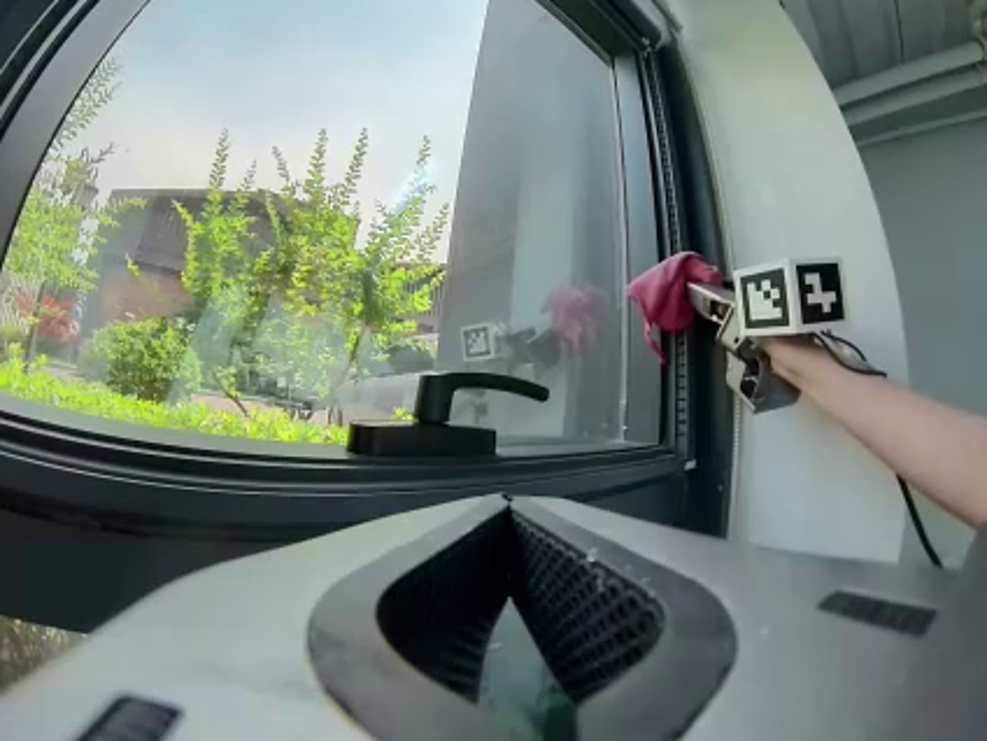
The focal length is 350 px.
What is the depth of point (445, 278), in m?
0.367
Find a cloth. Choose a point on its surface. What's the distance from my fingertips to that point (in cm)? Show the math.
Where the fingertips would meet: pixel (525, 481), depth ≈ 11.0 cm
Cloth: pixel (666, 290), depth ≈ 43.0 cm
Ahead = object depth - fingertip depth = 43.0 - 11.0 = 32.0 cm
Right of the fingertips ≈ 20.7 cm
Down from the fingertips ≈ -9.2 cm
Total distance = √(ahead² + right² + down²) = √(32.0² + 20.7² + (-9.2)²) = 39.2 cm
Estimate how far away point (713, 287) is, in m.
0.379
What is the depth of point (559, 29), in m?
0.565
